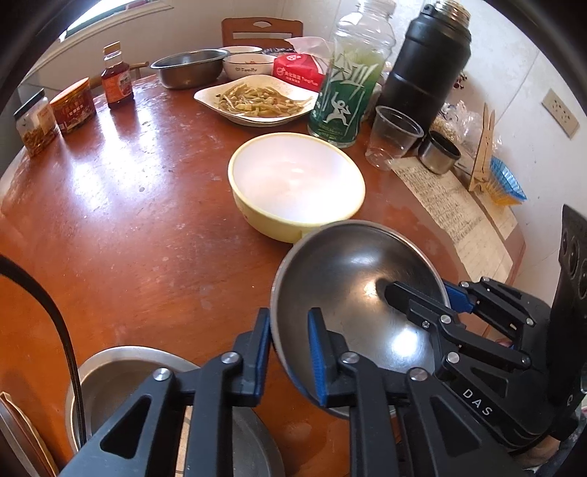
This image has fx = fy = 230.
Euclidean the cream bowl located at (297, 187)–the white bowl located at (250, 66) (meters) = 0.284
Euclidean the table located at (128, 220)–the spot at pixel (195, 359) (meters) = 0.146
Euclidean the spot at pixel (306, 136)–the spot at pixel (358, 166) (meters) = 0.097
Euclidean the spot at pixel (184, 83)–the spot at pixel (384, 234) (meters) = 0.450
